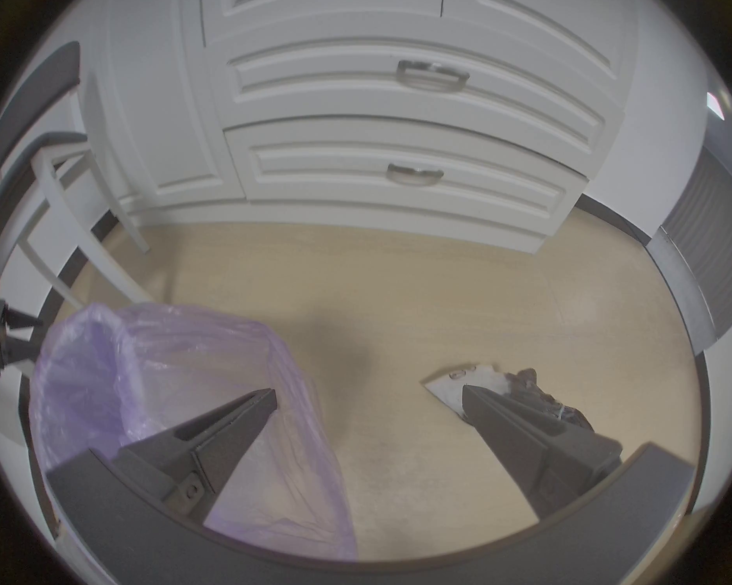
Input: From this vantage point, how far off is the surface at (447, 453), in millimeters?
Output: About 234 mm.
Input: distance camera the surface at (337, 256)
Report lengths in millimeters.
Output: About 446 mm.
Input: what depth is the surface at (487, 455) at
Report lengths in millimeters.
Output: About 227 mm.
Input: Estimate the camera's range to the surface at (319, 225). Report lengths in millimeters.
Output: About 505 mm.
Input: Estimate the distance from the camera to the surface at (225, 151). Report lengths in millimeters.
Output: About 332 mm.
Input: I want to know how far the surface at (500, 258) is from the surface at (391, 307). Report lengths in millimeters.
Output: About 335 mm.
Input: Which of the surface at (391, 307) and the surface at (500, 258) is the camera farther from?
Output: The surface at (500, 258).
